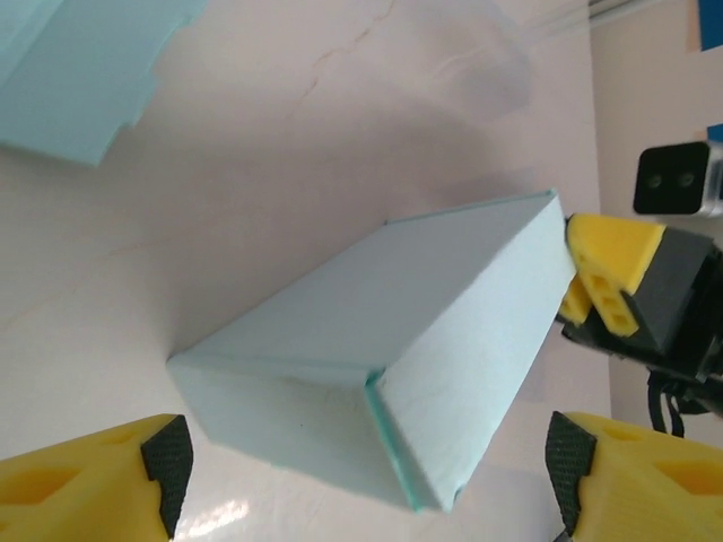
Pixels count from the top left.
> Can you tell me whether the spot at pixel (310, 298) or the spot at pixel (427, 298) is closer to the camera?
The spot at pixel (427, 298) is closer.
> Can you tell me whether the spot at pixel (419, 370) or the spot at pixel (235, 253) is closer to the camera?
The spot at pixel (419, 370) is closer.
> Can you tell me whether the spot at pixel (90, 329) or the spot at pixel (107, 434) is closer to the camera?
The spot at pixel (107, 434) is closer.
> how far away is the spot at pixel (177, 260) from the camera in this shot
Around 17.2 cm.
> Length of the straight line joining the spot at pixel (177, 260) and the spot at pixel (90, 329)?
The distance is about 3.9 cm.
